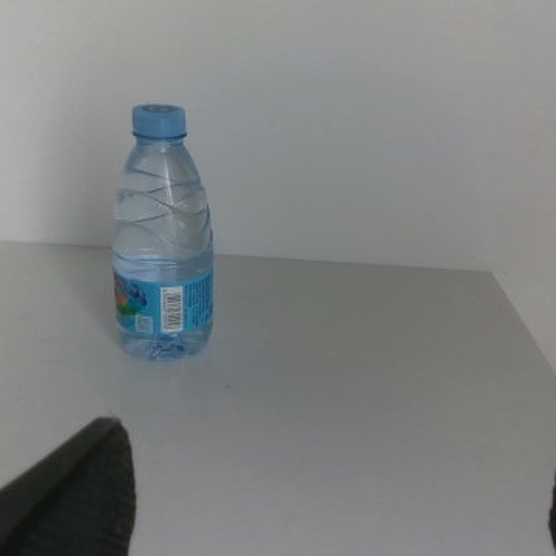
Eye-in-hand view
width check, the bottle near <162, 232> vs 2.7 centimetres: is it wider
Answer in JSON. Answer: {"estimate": true}
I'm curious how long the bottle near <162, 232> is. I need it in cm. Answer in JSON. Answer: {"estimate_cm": 17.1}
